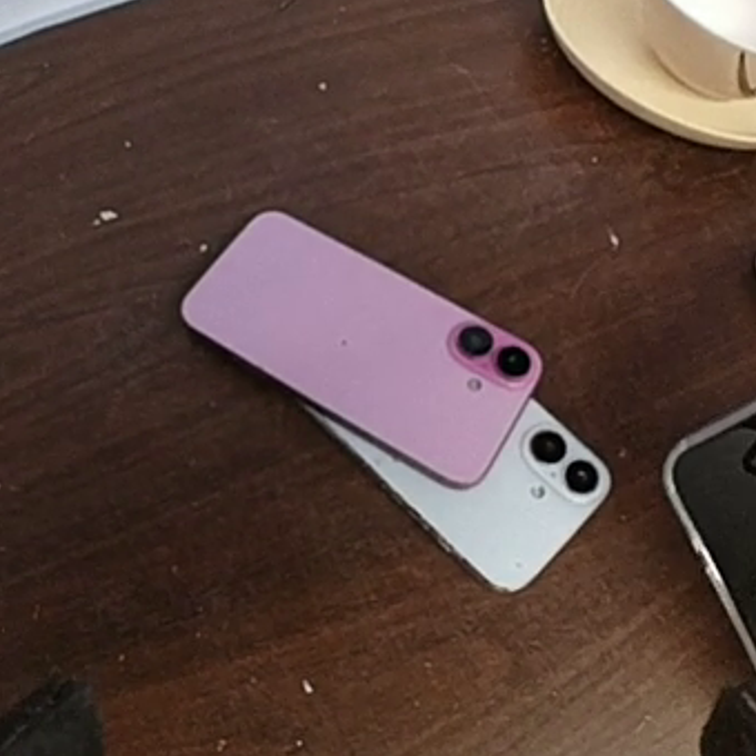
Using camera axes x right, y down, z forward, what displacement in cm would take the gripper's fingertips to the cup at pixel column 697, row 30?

(15.9, -22.3, 26.2)

